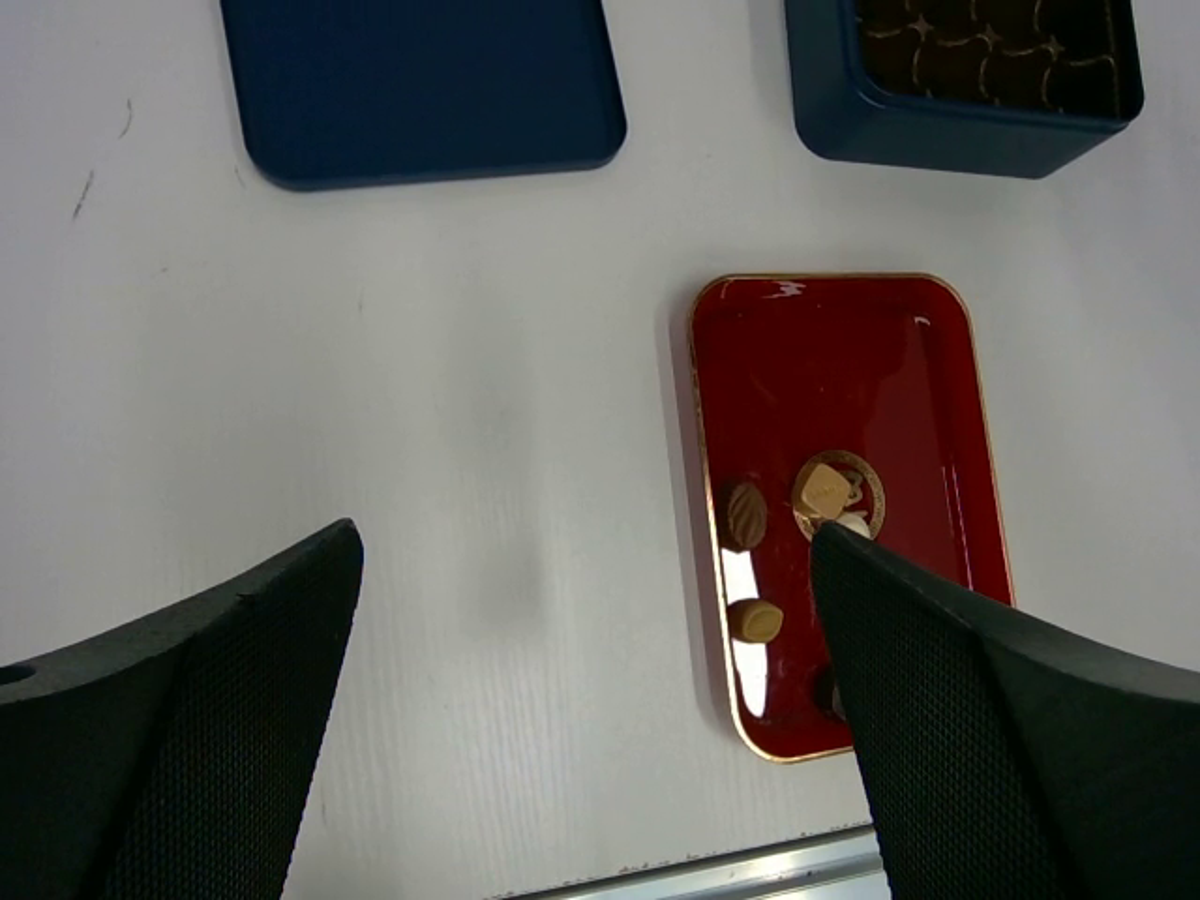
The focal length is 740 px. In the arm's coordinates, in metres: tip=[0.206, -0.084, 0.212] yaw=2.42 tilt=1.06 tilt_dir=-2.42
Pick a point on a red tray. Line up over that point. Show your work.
Red tray: pixel (844, 357)
Spot straight below the gripper: (491, 563)
Error right in the image ≈ 0.188 m
Error up in the image ≈ 0.112 m
Image right, in the arm's axes = (cos(yaw), sin(yaw)) = (cos(2.42), sin(2.42)) = (-0.751, 0.661)
Image up, in the arm's axes = (-sin(yaw), cos(yaw)) = (-0.661, -0.751)
Move = error right × image right + error up × image up = 0.188 × (-0.751, 0.661) + 0.112 × (-0.661, -0.751) = (-0.215, 0.040) m
Goal = tip + move = (0.206, -0.084) + (-0.215, 0.040) = (-0.009, -0.044) m
Distance to move = √((-0.215)² + 0.040²) = 0.219 m
Lined up already (within 0.02 m)? 0.219 ≥ 0.02, so no
